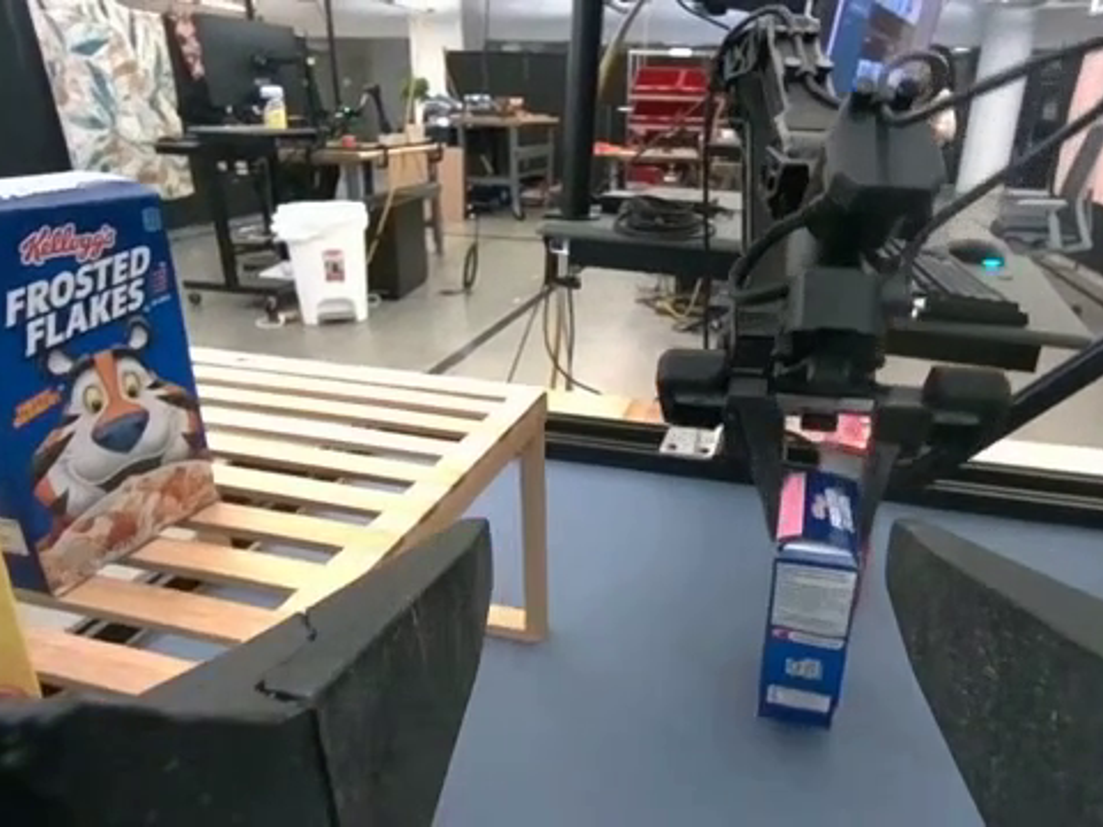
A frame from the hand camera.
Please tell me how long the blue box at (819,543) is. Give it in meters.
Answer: My estimate is 0.132 m.
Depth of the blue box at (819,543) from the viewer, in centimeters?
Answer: 35.8 cm, roughly.
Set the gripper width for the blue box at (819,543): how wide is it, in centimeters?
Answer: I'd put it at 4.1 cm.
